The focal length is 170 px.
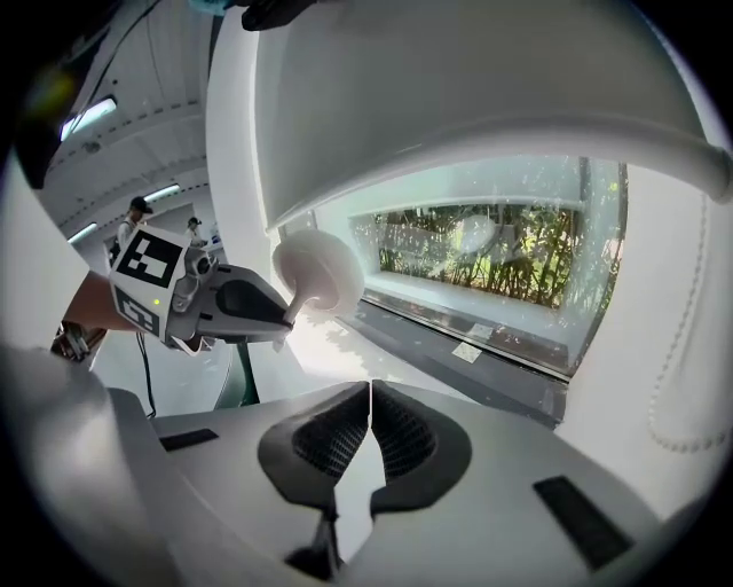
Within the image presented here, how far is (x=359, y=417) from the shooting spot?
88 mm

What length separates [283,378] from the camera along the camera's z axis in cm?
34.0

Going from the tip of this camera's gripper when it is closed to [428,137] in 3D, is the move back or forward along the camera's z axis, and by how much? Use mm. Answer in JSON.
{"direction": "back", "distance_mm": 22}

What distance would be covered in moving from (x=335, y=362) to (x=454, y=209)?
1.506 ft

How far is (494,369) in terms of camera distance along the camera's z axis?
226mm

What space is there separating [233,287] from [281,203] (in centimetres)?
29.0

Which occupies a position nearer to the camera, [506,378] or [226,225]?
[506,378]

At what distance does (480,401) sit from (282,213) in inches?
21.87

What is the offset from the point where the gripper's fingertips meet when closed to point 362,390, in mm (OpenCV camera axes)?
(4, 4, -12)

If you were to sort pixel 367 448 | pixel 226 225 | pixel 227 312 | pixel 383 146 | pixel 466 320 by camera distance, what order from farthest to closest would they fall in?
pixel 226 225, pixel 466 320, pixel 367 448, pixel 227 312, pixel 383 146

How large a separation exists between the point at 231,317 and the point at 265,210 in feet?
1.858

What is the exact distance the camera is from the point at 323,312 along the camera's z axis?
6.98 inches

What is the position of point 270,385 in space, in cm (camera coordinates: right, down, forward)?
(-21.0, 19.9, 32.3)

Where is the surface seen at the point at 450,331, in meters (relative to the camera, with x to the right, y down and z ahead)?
(0.169, 0.077, 0.329)

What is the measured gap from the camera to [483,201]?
31.1 centimetres

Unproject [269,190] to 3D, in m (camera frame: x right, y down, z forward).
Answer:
(-0.286, -0.302, 0.424)

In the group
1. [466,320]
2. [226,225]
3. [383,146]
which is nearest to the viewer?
[383,146]

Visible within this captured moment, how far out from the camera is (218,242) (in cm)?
120.2

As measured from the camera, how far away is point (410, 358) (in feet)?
1.056

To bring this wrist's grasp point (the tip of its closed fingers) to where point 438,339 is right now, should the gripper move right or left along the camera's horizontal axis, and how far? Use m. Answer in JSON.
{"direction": "right", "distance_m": 0.144}

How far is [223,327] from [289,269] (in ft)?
0.289

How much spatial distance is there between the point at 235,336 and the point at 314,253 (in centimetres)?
12.0

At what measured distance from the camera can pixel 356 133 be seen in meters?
0.126

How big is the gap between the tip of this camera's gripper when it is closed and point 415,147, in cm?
15.8

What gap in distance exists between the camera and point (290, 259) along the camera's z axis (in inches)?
5.83

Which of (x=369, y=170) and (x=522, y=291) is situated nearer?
(x=369, y=170)
